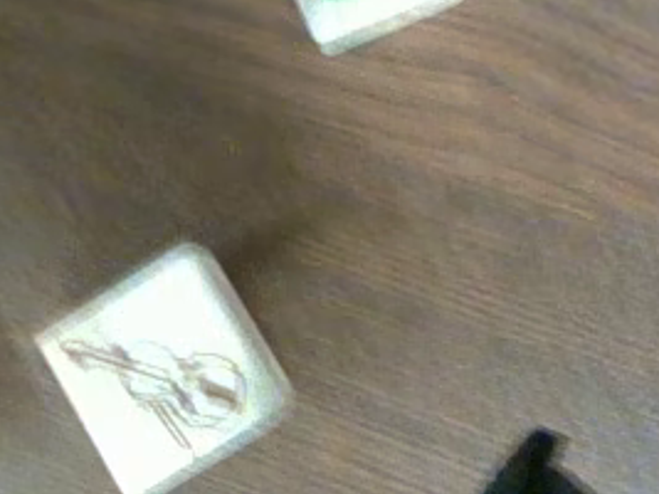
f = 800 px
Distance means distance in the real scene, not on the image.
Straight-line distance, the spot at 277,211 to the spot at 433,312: 3.6 cm.
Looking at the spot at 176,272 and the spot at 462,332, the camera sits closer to the spot at 176,272.
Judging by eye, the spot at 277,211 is 15.9 cm from the camera.
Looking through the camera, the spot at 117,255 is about 15.8 cm away.
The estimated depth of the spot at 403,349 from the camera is 15.8 cm.
